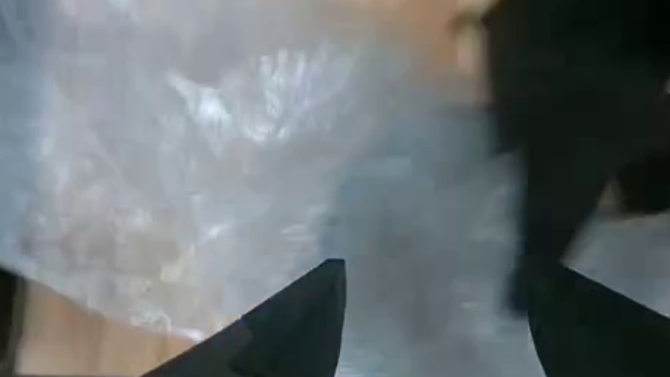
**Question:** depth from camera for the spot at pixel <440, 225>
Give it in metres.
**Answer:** 0.171 m.

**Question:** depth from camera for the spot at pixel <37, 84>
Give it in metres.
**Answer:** 0.198 m.

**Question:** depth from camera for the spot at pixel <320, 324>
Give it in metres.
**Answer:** 0.081 m.

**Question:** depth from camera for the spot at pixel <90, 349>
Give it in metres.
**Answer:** 0.209 m.

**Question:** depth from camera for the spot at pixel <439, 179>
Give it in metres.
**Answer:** 0.168 m.

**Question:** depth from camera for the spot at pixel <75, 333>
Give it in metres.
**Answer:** 0.209 m.

